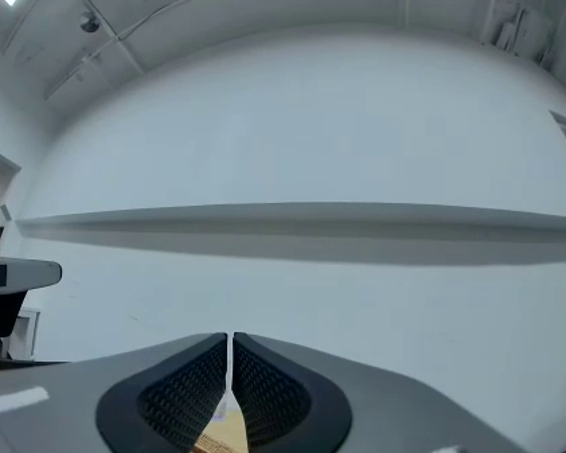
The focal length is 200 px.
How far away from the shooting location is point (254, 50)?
45.63 inches

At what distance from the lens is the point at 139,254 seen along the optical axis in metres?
0.82

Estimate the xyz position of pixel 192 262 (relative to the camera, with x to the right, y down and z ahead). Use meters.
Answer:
(-0.372, 0.153, 0.781)

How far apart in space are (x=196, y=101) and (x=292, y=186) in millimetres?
829

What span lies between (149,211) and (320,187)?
707mm

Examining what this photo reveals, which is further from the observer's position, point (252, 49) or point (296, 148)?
point (252, 49)

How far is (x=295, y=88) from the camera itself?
0.90 m

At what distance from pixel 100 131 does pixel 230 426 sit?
204.2 centimetres

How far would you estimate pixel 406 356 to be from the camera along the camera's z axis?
58.0 centimetres

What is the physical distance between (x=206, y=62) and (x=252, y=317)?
1696 millimetres

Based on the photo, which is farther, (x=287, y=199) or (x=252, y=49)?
(x=252, y=49)

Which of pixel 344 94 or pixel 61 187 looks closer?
pixel 344 94

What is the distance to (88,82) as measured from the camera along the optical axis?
1.29 metres

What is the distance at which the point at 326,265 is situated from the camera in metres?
0.73

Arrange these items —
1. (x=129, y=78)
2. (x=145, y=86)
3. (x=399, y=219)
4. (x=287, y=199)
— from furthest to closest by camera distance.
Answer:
(x=129, y=78)
(x=145, y=86)
(x=399, y=219)
(x=287, y=199)

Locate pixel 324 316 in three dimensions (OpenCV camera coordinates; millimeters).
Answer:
(149, 299, 661)

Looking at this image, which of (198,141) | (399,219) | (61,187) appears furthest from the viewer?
(61,187)

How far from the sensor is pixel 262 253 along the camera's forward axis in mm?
770

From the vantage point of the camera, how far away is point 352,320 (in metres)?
0.65

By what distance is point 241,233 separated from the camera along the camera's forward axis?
81.1 centimetres

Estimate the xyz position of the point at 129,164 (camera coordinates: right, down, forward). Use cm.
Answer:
(-80.0, -35.1, 86.7)

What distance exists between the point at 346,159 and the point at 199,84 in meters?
1.06

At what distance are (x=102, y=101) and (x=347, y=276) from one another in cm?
265.1
